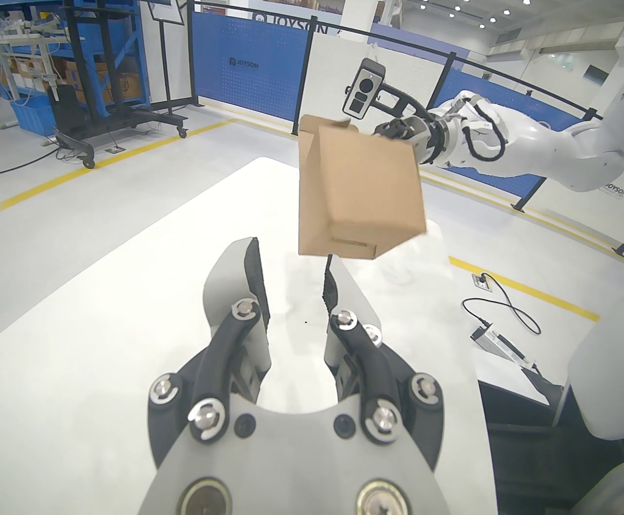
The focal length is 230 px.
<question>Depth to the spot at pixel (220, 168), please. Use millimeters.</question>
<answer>1954 mm.</answer>
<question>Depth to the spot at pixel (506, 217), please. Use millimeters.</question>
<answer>2406 mm.</answer>
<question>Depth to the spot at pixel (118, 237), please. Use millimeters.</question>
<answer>1199 mm.</answer>
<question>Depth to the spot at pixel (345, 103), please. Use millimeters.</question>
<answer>334 mm.</answer>
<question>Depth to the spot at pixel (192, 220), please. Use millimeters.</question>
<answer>454 mm.</answer>
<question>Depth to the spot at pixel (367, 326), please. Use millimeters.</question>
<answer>87 mm.</answer>
